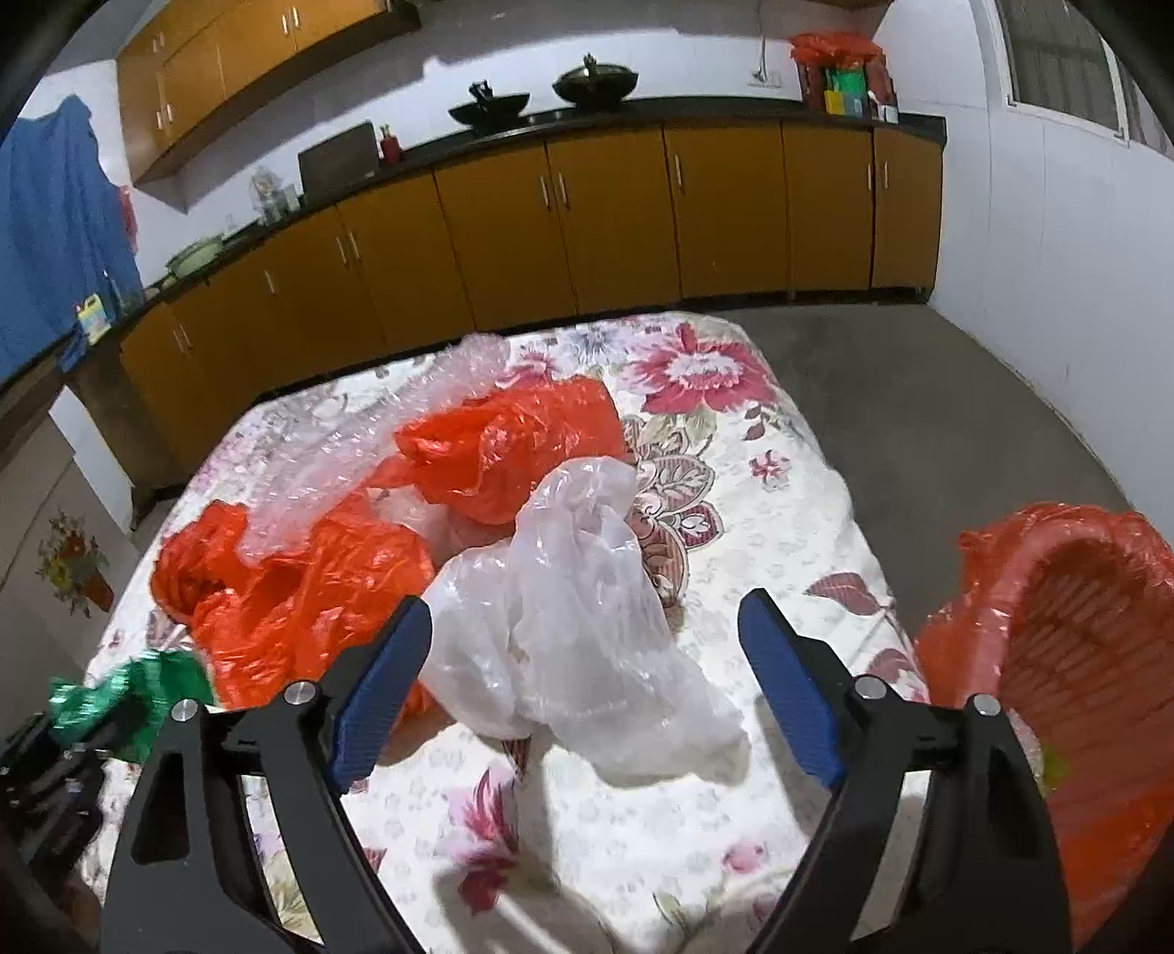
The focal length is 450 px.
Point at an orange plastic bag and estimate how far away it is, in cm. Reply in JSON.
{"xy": [478, 459], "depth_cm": 13.5}
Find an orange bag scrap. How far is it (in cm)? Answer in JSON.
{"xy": [271, 624], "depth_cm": 14.4}
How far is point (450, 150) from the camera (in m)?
1.127
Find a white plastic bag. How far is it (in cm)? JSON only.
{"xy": [548, 624], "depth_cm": 11.7}
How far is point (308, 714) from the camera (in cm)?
6.3
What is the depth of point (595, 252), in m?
1.388
